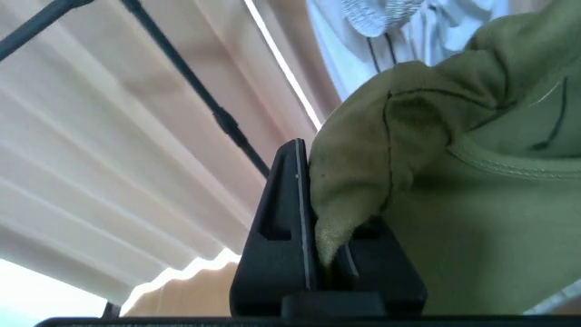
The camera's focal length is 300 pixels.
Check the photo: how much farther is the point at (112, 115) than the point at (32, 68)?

134mm behind.

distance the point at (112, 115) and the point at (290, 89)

Just about 501mm.

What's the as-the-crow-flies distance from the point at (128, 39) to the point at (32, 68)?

Straight line: 227mm.

